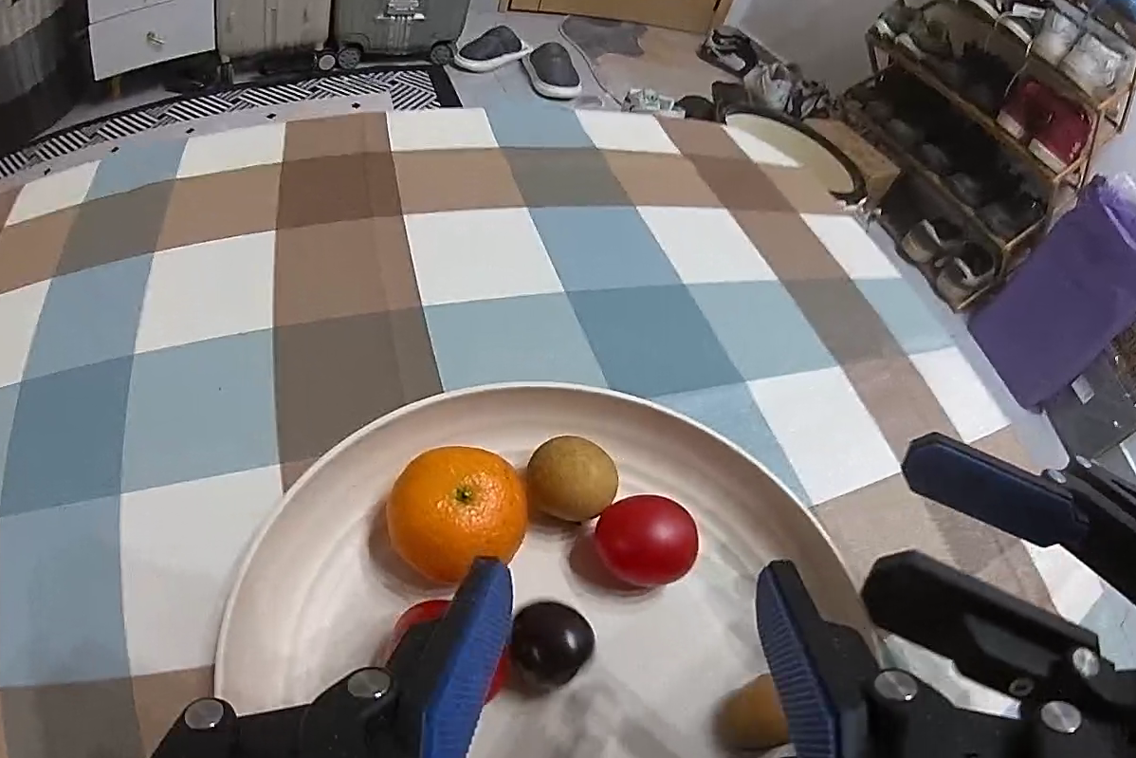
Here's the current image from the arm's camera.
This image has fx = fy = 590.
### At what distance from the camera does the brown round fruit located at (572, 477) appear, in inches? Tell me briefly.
Approximately 6.9 inches.

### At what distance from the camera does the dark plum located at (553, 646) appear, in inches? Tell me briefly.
Approximately 5.7 inches.

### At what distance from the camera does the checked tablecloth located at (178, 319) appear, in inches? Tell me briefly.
Approximately 7.4 inches.

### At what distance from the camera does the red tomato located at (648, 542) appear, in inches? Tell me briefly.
Approximately 6.7 inches.

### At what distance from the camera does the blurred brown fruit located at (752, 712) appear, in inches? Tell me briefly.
Approximately 6.3 inches.

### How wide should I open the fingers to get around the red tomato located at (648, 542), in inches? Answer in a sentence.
It measures about 1.3 inches.

